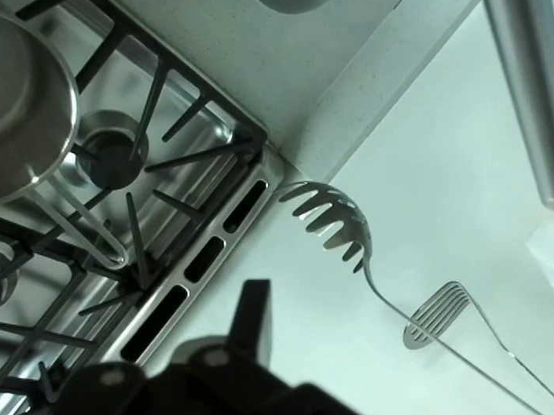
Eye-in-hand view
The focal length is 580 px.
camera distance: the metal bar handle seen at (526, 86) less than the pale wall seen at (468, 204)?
Yes
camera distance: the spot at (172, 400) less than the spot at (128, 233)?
Yes
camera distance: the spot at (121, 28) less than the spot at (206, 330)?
Yes
